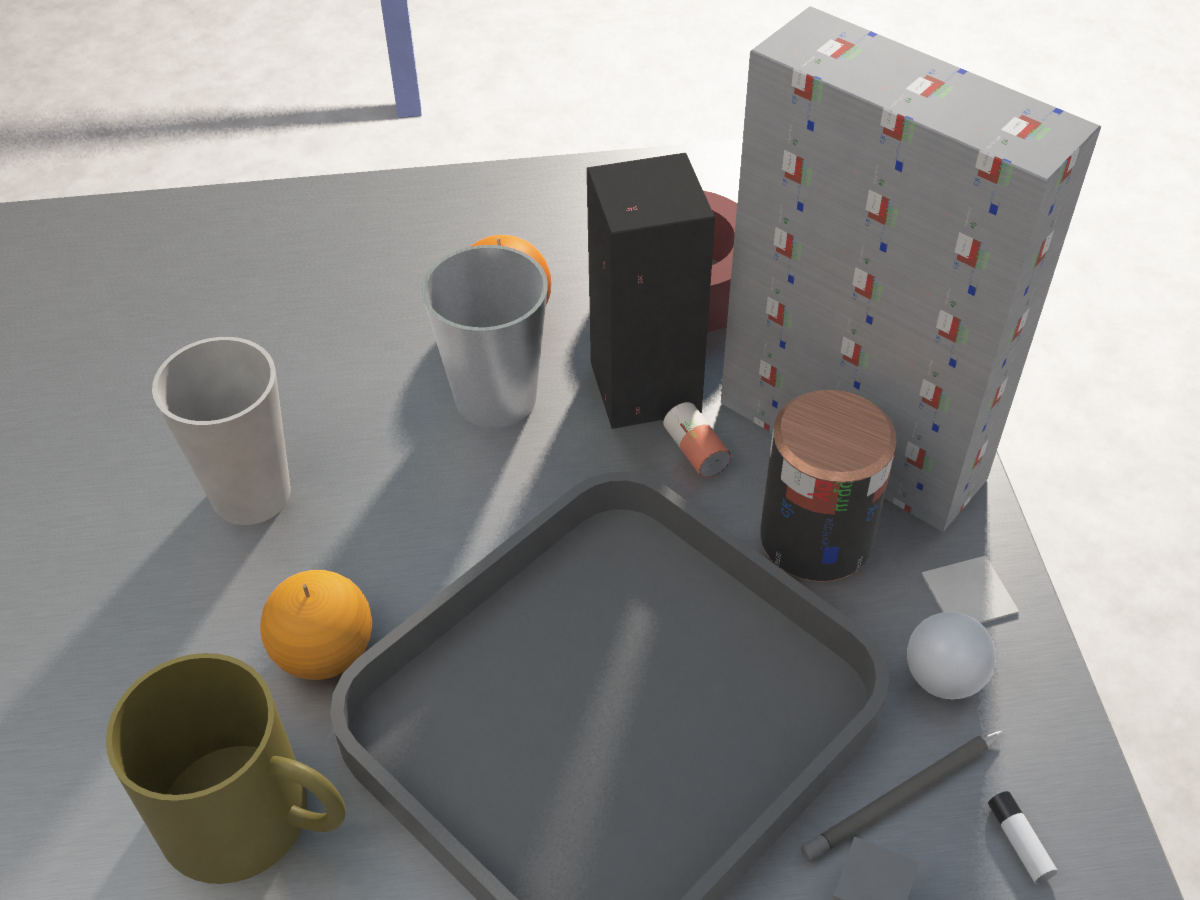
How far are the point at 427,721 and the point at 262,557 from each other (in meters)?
0.173

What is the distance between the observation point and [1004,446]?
2016 mm

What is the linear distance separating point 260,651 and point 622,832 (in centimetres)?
25.7

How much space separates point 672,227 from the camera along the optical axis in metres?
0.841

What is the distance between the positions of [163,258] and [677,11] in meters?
1.917

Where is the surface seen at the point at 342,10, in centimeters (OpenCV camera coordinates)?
(-53.0, -90.4, 280.4)

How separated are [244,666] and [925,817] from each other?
39.0 cm

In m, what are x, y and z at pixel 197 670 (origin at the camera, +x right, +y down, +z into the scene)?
(-0.219, 0.120, 0.741)

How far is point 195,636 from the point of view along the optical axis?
0.861 meters

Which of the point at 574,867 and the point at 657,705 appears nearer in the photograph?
the point at 574,867

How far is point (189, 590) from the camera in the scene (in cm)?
88.4

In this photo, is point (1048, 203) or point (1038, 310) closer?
point (1048, 203)

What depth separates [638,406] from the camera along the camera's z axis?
0.959 metres

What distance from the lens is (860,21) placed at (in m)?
2.757

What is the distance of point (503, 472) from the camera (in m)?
0.946

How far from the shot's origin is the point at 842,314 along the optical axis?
0.844 metres

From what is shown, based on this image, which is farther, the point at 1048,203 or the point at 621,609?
the point at 621,609
